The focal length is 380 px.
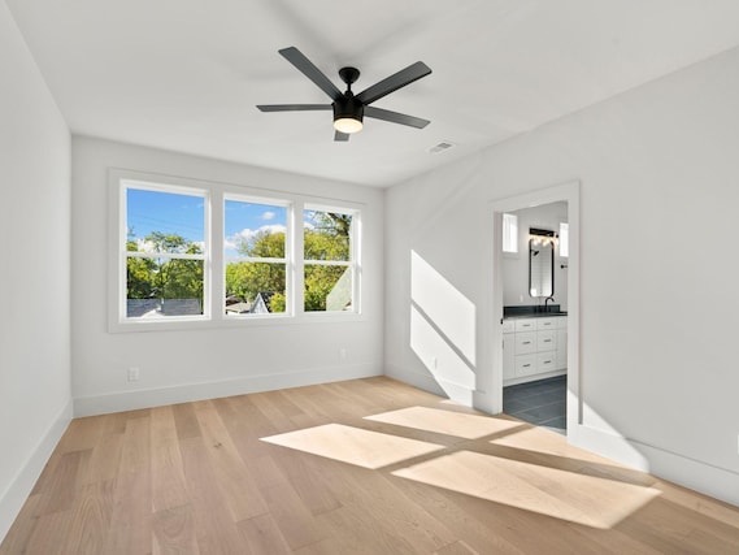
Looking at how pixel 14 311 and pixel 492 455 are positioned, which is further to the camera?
pixel 492 455

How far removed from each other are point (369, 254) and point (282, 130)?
240 centimetres

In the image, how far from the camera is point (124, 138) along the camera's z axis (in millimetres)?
3870

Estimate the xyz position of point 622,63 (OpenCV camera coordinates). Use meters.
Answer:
(1.66, -1.41, 2.50)

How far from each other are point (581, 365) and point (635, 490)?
0.94 m

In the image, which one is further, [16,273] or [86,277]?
[86,277]

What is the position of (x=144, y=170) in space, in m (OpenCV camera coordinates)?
(-2.40, -1.14, 4.12)

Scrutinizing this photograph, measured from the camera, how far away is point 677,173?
260 centimetres

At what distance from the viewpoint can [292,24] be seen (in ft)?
7.08

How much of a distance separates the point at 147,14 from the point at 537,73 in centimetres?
242

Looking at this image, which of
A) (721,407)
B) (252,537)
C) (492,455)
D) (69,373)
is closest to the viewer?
(252,537)

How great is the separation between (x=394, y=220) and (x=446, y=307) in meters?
1.61

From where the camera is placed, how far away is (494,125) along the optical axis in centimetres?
347

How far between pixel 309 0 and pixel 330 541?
2800mm

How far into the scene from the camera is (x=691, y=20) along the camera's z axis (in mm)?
2095

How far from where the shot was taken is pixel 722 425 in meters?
2.37

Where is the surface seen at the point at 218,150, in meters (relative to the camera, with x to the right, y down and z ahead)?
(-1.63, -1.38, 4.15)

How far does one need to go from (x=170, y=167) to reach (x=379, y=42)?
9.80ft

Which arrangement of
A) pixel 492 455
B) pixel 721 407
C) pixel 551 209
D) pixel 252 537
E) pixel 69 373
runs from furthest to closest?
pixel 551 209 > pixel 69 373 > pixel 492 455 > pixel 721 407 > pixel 252 537

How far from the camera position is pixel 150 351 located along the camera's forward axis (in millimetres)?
4119

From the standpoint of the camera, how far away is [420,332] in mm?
4986

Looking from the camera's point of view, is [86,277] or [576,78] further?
[86,277]

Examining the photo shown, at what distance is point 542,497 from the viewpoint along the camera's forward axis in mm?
2387
